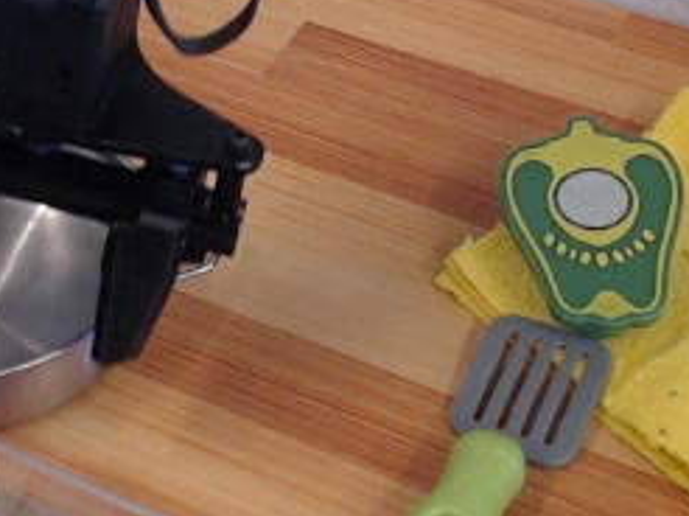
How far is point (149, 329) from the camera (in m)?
0.40
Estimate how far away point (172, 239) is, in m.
0.38
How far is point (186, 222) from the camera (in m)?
0.38
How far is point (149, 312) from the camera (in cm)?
39.3
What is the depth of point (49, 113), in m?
0.36
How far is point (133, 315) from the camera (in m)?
0.40
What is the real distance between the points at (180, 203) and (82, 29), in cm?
5.0
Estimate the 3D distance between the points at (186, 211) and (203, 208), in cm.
0.8
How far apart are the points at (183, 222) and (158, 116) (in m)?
0.02
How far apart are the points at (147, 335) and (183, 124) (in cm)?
5.4
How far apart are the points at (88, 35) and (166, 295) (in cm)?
7.0
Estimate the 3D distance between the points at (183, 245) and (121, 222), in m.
0.01
